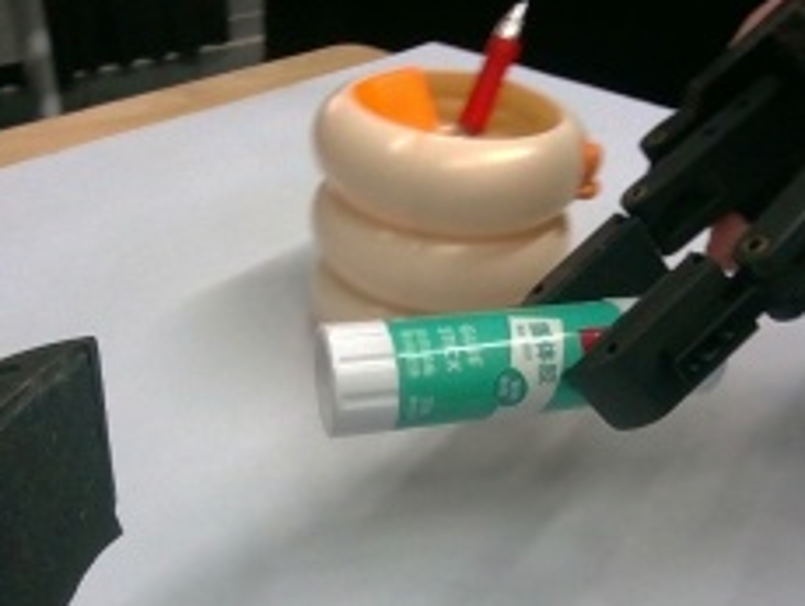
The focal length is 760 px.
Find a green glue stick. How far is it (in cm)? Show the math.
Position in the image: (449, 366)
Edges: (320, 381), (578, 358)
Span in the image = sqrt((578 - 320)**2 + (381 - 358)**2) = 259 px
True span ~ 5.7 cm
Distance from the camera = focal length * true span / span in the image = 760 * 5.7 / 259 = 16.7 cm
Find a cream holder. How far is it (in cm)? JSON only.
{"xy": [439, 204], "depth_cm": 25.2}
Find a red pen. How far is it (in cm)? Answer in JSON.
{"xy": [505, 43], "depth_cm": 29.8}
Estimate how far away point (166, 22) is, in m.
2.496
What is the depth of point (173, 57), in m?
2.566
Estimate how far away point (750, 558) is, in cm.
24.4
